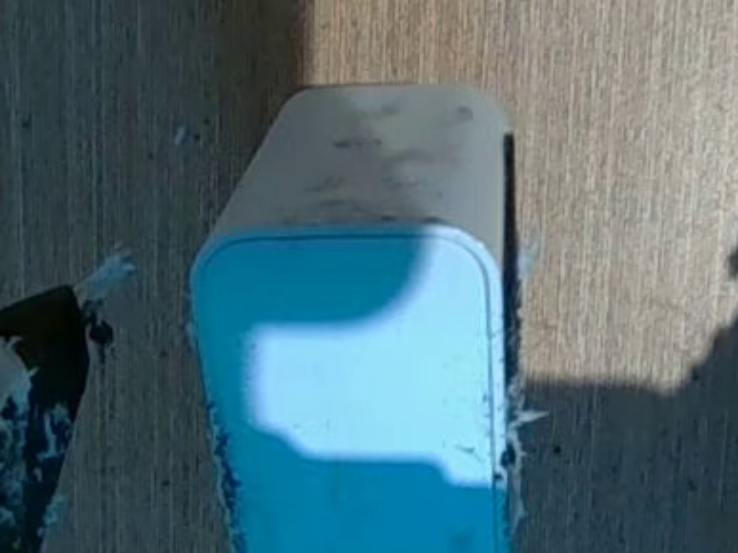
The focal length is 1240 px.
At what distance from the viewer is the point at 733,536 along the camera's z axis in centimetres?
16.9

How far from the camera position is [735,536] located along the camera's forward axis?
0.169 meters

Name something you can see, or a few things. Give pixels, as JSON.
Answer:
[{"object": "adapter", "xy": [365, 450]}]

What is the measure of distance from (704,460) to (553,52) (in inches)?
2.31

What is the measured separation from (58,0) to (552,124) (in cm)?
6.6

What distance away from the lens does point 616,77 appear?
0.161 m

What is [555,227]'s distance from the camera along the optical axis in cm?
16.5

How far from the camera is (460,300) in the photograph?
100 mm

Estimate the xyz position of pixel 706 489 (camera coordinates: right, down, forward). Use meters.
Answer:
(0.047, 0.030, 0.168)

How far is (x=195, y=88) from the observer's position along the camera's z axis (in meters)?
0.167

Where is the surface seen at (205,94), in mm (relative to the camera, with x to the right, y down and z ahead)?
(-21, -24, 167)

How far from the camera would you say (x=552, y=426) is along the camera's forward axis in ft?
0.554

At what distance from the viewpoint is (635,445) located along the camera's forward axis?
16.8 centimetres
